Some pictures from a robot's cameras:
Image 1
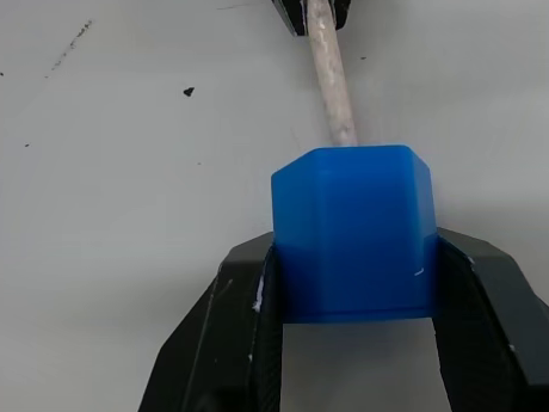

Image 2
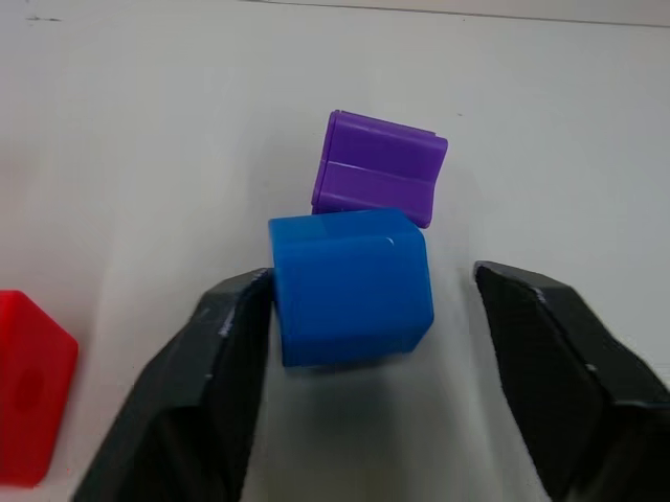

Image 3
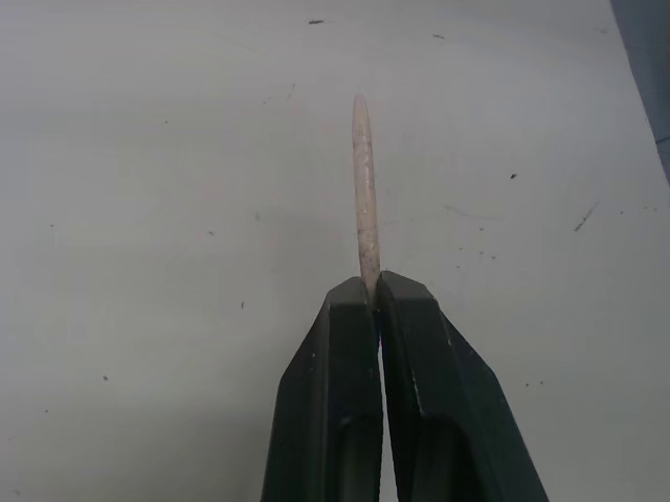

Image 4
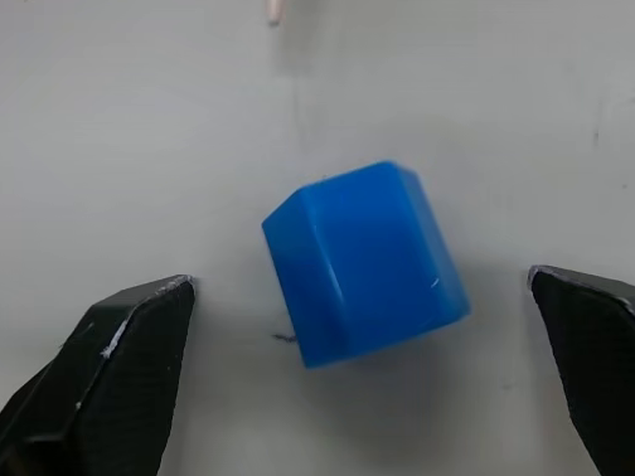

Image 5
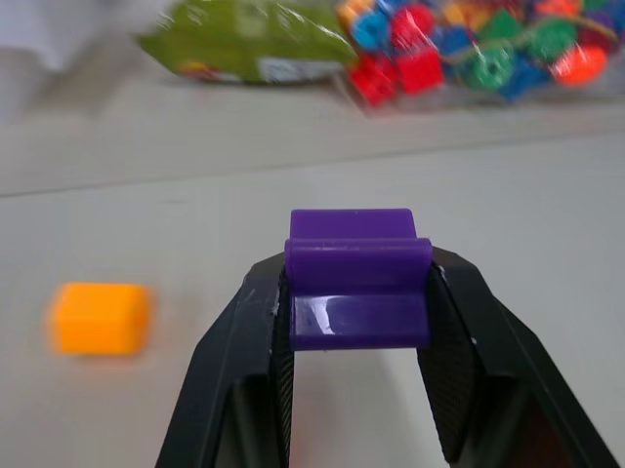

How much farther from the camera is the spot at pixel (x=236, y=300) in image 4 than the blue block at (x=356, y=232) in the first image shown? 22 mm
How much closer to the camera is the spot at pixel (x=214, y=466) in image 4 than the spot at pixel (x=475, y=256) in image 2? 29 mm
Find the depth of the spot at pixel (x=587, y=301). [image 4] 81 mm
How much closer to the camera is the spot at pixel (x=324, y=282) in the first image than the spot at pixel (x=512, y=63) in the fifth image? 243 mm
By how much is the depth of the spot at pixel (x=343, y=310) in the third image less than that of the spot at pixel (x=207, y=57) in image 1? 40 mm
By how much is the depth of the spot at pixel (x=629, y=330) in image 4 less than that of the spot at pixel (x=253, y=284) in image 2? 22 mm
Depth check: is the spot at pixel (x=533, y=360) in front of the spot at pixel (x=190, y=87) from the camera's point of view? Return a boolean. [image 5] true
